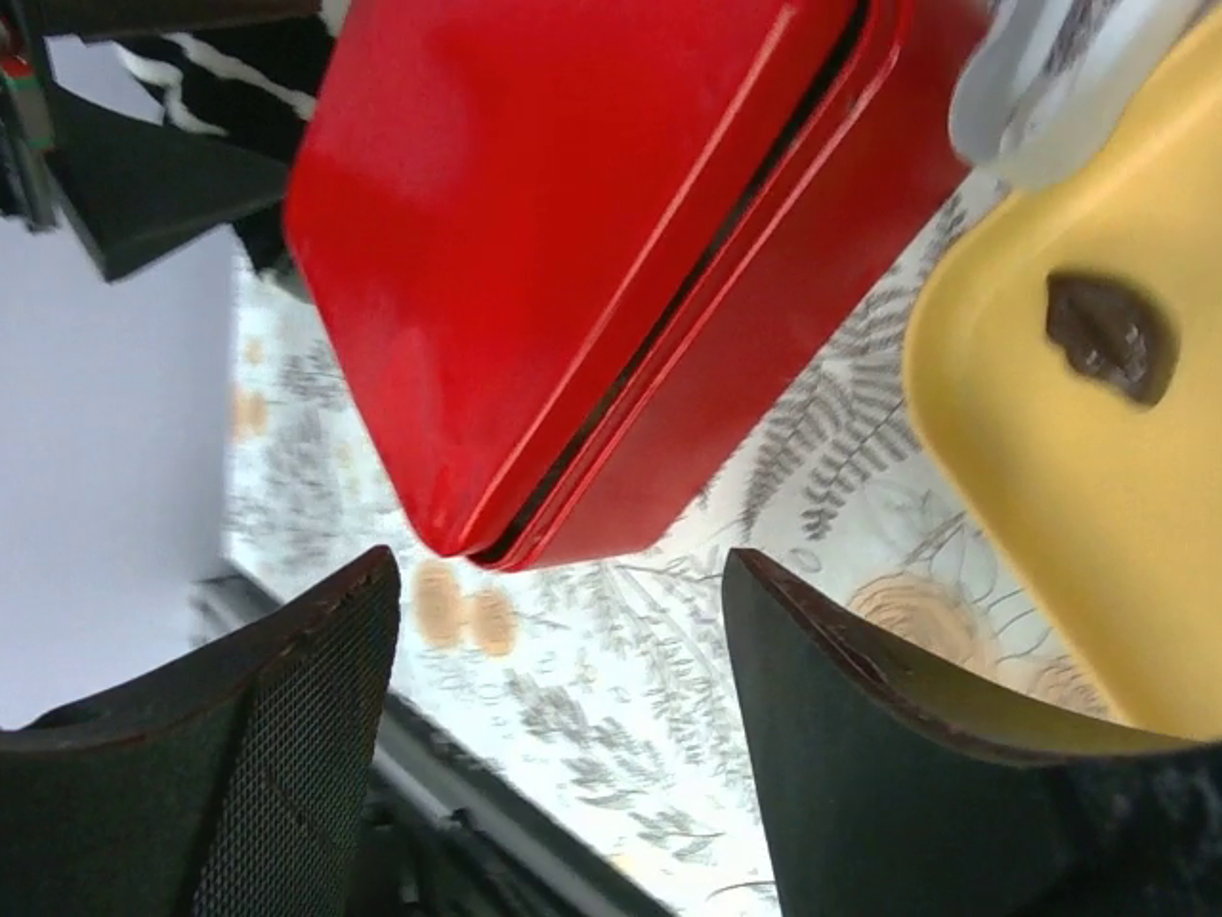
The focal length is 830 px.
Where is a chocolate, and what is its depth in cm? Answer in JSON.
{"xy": [1108, 325], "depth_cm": 15.9}
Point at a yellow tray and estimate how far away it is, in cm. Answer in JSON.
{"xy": [1175, 514], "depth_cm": 16.1}
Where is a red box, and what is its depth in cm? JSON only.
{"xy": [617, 186], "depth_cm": 17.3}
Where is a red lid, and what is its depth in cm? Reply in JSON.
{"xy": [539, 138], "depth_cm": 19.4}
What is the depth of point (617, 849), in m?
0.286
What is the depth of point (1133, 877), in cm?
4.8
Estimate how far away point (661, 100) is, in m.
0.164
